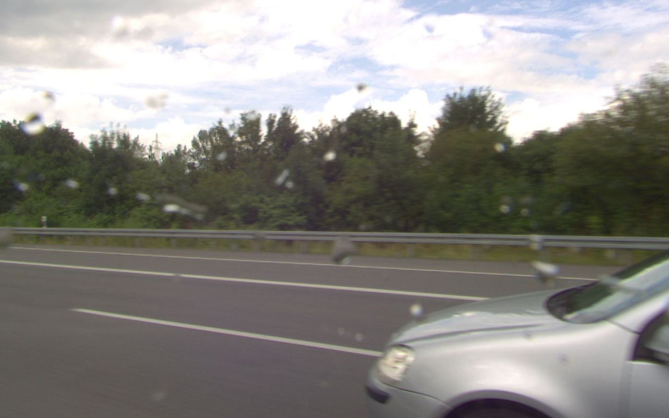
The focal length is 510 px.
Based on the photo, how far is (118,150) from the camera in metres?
38.4

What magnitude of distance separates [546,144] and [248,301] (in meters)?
24.1

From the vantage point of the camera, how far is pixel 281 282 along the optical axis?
10.8 meters

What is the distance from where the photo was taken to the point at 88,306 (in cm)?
804

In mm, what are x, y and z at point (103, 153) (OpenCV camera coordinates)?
(-18170, -4214, 38755)

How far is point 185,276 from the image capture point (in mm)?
11678

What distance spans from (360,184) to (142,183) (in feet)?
56.8

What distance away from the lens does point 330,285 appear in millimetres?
10404

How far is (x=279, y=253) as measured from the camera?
1878 centimetres

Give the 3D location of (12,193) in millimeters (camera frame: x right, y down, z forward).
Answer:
(-29862, -1372, 44723)

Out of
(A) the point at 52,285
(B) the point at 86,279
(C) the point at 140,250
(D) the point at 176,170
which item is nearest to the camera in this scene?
(A) the point at 52,285

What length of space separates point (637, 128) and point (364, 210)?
13.0m

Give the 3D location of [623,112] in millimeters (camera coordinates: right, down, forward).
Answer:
(12272, -3997, 23406)

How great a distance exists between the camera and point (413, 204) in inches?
1131

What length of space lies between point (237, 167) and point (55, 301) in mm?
36232

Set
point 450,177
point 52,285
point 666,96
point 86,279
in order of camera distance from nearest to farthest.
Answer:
point 52,285 < point 86,279 < point 666,96 < point 450,177

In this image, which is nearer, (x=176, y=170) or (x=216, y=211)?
(x=216, y=211)

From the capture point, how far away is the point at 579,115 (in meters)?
24.7

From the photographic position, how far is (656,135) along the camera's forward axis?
22180 mm

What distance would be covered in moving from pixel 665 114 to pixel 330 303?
780 inches

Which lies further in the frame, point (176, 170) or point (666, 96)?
point (176, 170)

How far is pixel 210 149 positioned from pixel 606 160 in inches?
1323

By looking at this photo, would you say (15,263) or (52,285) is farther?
(15,263)
